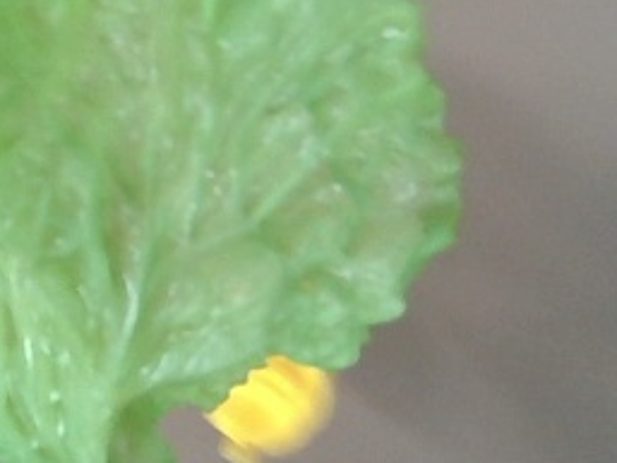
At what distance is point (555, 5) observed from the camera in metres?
0.420

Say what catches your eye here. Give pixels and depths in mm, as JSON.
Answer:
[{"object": "leaf", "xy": [152, 161], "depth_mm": 155}]

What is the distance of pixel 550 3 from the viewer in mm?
419

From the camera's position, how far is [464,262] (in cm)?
47.2

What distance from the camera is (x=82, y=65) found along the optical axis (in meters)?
0.154

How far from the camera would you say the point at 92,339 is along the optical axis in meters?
0.146

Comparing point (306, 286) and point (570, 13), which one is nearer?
point (306, 286)

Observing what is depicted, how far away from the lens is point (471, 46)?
43.0 cm

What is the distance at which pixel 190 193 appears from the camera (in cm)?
15.6

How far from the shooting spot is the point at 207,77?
0.160 metres

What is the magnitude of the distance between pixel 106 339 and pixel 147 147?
33 mm

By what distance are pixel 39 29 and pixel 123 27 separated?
1.5 centimetres

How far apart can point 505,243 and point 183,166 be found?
331mm

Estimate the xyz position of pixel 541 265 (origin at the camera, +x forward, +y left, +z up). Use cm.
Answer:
(47.0, -11.0, -1.6)

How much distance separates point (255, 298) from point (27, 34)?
0.059 meters

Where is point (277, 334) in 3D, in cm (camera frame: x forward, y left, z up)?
(15.9, 0.6, -1.7)
